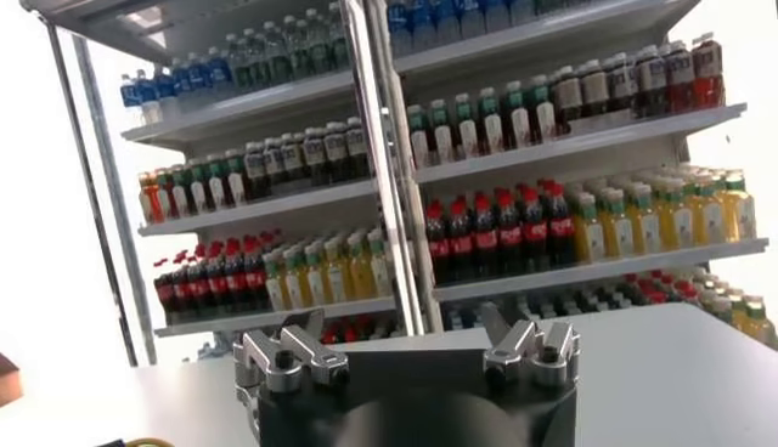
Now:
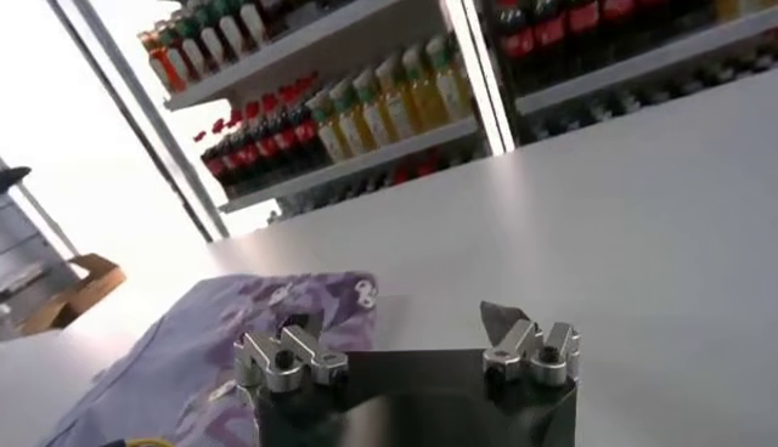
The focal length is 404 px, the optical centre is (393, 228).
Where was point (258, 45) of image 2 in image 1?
[235, 203]
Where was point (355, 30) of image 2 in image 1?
[320, 206]
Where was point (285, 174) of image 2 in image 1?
[227, 311]
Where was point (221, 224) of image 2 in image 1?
[152, 347]
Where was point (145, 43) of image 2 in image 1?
[142, 180]
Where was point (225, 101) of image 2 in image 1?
[195, 236]
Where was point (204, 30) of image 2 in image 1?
[195, 183]
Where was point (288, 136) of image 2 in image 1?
[239, 280]
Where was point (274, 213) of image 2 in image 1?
[207, 344]
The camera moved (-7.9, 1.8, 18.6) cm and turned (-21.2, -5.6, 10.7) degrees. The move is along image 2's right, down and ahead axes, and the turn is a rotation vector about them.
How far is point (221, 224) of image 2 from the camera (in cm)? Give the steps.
Match in image 1: (152, 347)
Lens distortion: small
Corrected for the turn = (152, 347) rotated by (21.2, 5.6, -10.7) degrees = (224, 228)
Disparity in y = 228 − 224 = 4 px, too small to triangulate
Depth by eye ≈ 218.3 cm
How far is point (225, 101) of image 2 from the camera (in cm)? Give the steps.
Match in image 1: (195, 236)
Lens distortion: small
Corrected for the turn = (195, 236) rotated by (21.2, 5.6, -10.7) degrees = (225, 119)
Disparity in y = 119 − 101 = 18 px
Pixels from centre = 119 − 228 = -109 px
Depth = (focal length × move down − pixels from centre × move ahead) ÷ disparity = (404 × 1.8 − (-109) × 18.6) ÷ 18 = (727.2 − (-2027.4)) ÷ 18 = 2754.6 ÷ 18 = 153.0 cm
